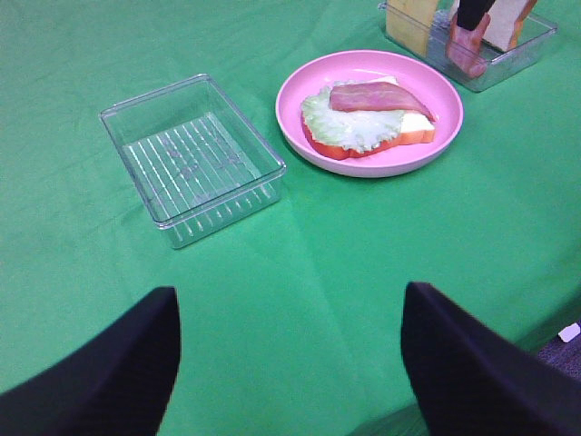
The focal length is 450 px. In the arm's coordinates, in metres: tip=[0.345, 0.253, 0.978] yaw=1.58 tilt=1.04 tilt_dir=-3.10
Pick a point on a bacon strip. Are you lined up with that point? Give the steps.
Bacon strip: at (372, 95)
Going straight down, the gripper lands: below the picture
Gap right in the picture ≈ 0.091 m
Gap up in the picture ≈ 0.367 m
Picture right, in the arm's axes = (cos(yaw), sin(yaw)) = (cos(1.58), sin(1.58)) = (-0.009, 1.000)
Picture up, in the arm's axes = (-sin(yaw), cos(yaw)) = (-1.000, -0.009)
Move = gap right × picture right + gap up × picture up = 0.091 × (-0.009, 1.000) + 0.367 × (-1.000, -0.009) = (-0.368, 0.088) m
Target = tip + move = (0.345, 0.253) + (-0.368, 0.088) = (-0.023, 0.341) m
Length of the move = √((-0.368)² + 0.088²) = 0.378 m
Lined up (within 0.02 m)? 0.378 ≥ 0.02, so no
